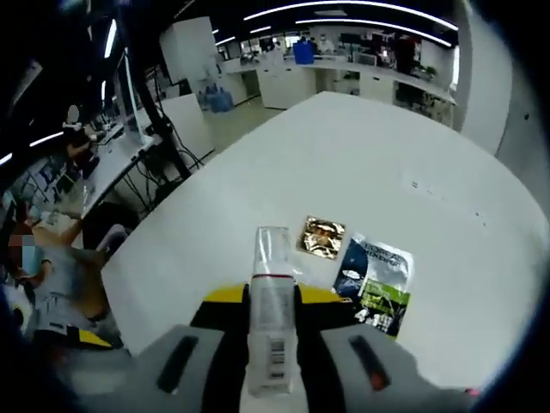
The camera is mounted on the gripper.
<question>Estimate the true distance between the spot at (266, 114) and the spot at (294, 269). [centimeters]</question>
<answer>About 276 cm.</answer>
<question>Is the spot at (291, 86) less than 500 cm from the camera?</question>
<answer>Yes.</answer>
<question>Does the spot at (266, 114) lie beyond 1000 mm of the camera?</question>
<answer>Yes.</answer>
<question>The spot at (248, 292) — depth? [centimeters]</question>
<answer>10 cm.</answer>
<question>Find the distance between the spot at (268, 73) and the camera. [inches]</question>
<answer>Approximately 85 in.</answer>
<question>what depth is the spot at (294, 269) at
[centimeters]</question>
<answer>Its depth is about 24 cm.</answer>
